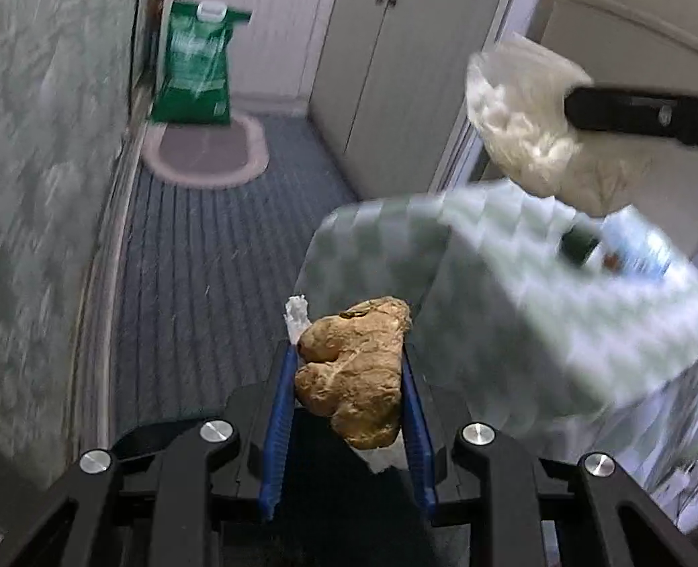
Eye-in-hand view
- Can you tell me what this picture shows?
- A gripper holds a lumpy brown piece that looks like ginger root in a narrow room, with a cloth-covered surface on the right and a green bag near the far end.
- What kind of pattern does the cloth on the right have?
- It has a checked pattern of pale green and white.
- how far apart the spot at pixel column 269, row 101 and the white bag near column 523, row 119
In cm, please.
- roughly 147.6 cm
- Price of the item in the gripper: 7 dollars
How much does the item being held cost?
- 7 dollars
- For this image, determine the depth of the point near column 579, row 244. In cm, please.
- roughly 26.7 cm
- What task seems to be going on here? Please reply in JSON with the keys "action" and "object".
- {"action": "gripping and holding up", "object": "lumpy brown root-like piece"}
